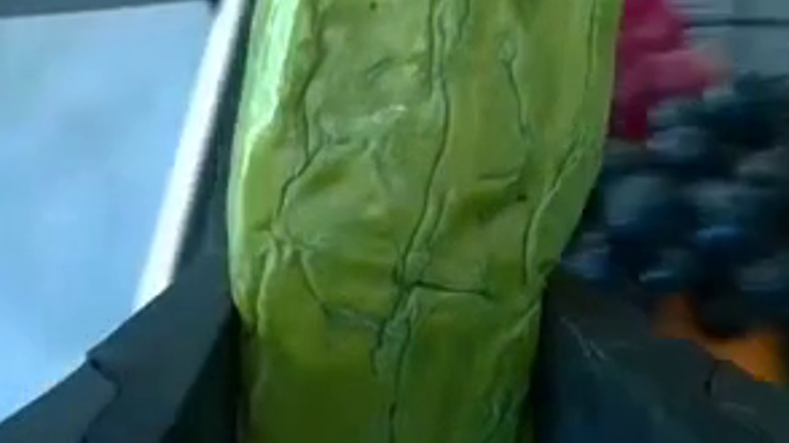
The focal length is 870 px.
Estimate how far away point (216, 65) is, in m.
0.450
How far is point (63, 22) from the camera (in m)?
1.941
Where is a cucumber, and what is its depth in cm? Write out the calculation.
Position in the image: (436, 111)
Edge pixels: (240, 107), (598, 162)
Size in the image = √((598 - 240)² + (162 - 107)²) = 362 px
Physical size ≈ 3.6 cm
Distance from the camera = focal length · physical size / size in the image = 870 · 3.6 / 362 = 8.7 cm
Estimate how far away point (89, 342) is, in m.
1.475
